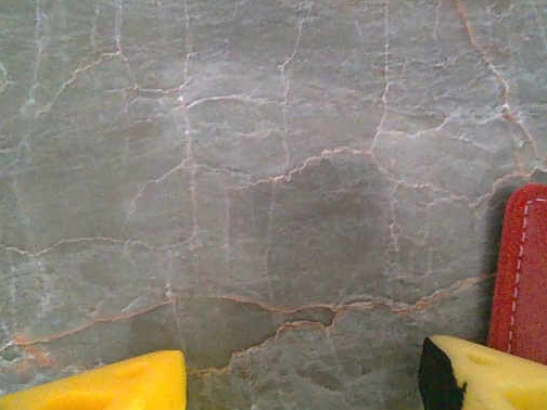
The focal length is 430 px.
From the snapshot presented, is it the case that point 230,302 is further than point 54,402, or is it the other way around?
point 230,302

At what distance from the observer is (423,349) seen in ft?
0.291

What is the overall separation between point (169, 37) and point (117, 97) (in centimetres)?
1.8

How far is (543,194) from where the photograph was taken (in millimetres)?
87

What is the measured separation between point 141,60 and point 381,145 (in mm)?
58

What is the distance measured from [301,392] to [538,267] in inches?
2.29

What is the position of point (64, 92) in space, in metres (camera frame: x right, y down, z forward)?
(-0.048, -0.026, 0.101)

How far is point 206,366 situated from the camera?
0.097 meters

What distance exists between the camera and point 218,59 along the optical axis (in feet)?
0.320

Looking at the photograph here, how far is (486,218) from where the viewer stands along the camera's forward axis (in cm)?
9.2

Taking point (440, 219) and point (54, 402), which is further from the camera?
point (440, 219)

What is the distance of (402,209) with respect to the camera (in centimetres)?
9.4

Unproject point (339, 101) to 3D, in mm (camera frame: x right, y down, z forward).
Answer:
(15, -23, 95)

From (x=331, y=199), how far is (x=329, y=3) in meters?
0.044

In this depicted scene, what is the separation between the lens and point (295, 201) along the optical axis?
9.6cm

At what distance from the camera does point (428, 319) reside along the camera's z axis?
0.305 feet

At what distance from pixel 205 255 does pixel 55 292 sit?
36 mm

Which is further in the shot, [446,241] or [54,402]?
[446,241]

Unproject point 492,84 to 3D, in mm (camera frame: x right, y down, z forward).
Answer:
(49, -27, 92)

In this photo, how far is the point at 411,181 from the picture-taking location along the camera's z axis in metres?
0.093
